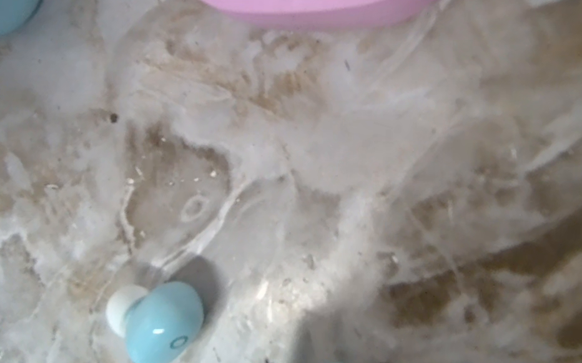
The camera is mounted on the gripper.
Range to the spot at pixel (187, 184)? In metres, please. 0.114
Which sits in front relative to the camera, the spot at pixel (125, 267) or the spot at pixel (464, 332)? spot at pixel (464, 332)
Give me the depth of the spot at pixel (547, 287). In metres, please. 0.083
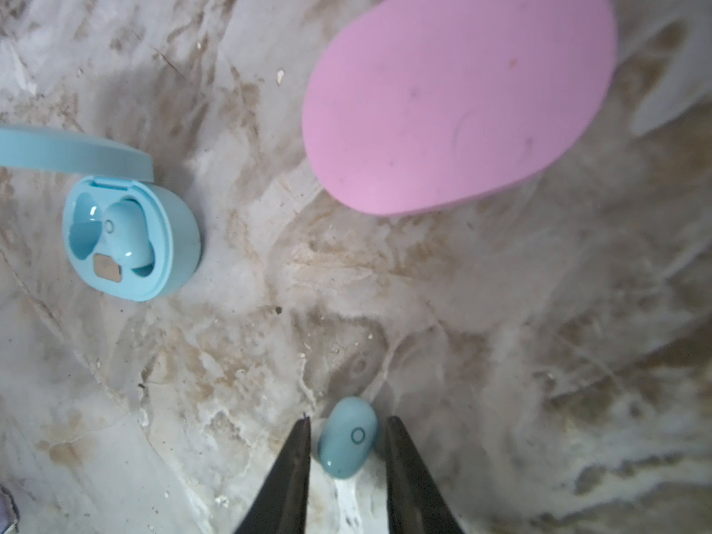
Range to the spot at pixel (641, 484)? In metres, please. 0.077
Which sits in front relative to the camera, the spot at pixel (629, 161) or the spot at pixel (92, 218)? spot at pixel (629, 161)
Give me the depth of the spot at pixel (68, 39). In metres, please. 0.126
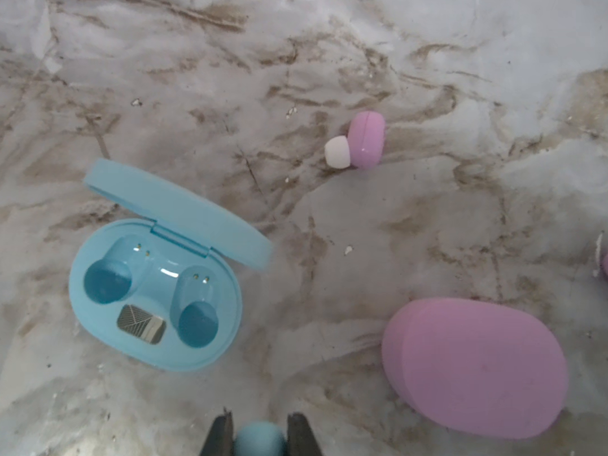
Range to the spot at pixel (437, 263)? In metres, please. 0.165
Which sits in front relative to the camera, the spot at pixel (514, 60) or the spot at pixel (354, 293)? spot at pixel (354, 293)
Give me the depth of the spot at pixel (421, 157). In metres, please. 0.170
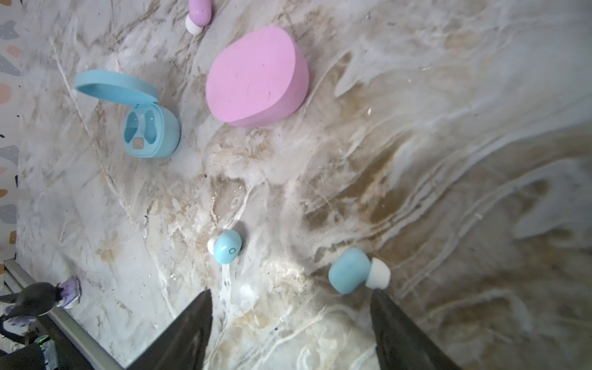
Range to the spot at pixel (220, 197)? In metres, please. 0.150
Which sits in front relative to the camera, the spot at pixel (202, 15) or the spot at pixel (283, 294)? spot at pixel (283, 294)
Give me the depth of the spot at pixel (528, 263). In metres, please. 0.077
